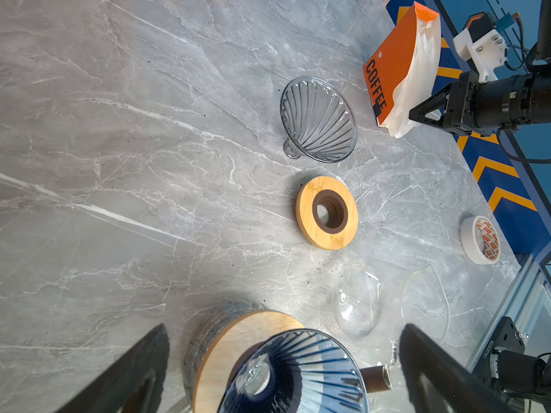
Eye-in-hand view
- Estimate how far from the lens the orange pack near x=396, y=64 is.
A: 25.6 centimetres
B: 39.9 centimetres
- B
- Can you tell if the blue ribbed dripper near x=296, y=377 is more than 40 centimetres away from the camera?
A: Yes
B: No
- B
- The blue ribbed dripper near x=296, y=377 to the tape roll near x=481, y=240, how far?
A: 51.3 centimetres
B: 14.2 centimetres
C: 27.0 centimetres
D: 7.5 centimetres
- A
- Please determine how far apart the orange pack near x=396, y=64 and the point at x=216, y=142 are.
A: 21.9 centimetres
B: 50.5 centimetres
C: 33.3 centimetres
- C
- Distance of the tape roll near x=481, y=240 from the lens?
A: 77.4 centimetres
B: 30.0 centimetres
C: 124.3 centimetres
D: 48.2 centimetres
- D
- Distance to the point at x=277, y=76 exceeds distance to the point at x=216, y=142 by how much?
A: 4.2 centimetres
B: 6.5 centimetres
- B
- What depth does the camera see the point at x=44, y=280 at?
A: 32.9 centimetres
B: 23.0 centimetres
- B
